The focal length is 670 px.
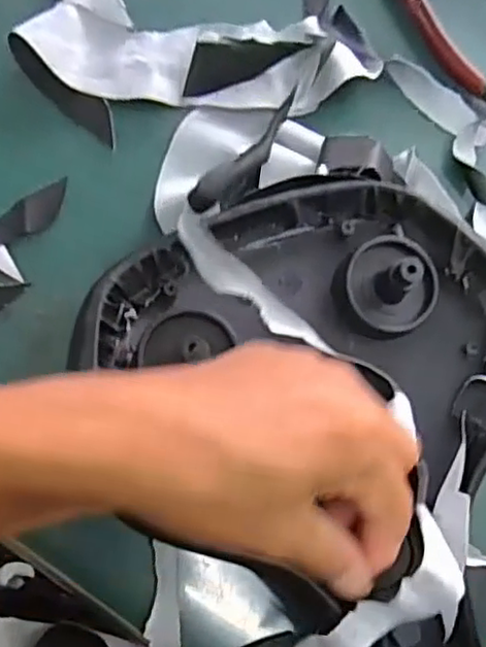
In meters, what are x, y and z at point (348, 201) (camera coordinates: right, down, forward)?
(0.046, -0.050, 0.302)

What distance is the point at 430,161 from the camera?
356 millimetres

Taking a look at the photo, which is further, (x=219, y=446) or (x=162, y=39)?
(x=162, y=39)

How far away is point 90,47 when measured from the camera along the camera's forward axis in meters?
0.344

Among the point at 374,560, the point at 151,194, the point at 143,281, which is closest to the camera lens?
the point at 374,560

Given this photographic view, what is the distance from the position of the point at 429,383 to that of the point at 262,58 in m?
0.176

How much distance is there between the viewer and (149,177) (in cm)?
33.6

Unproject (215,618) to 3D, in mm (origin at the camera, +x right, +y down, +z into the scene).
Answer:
(-13, 139, 295)

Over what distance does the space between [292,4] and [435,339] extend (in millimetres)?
193

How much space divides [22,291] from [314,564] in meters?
0.188

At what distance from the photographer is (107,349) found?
262mm

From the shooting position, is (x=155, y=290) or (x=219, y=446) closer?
(x=219, y=446)

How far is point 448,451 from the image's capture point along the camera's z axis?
0.880 ft

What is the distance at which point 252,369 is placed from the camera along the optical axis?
211mm

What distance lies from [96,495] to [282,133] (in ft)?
0.692

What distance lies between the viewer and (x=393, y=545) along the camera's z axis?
232 mm

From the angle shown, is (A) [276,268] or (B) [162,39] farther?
(B) [162,39]

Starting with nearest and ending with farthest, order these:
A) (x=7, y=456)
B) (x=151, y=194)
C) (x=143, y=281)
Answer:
(x=7, y=456), (x=143, y=281), (x=151, y=194)

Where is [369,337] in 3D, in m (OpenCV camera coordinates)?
(0.055, 0.008, 0.289)

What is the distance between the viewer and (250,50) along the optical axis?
343 mm

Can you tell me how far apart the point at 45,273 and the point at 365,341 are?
151 millimetres

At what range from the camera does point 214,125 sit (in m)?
0.342
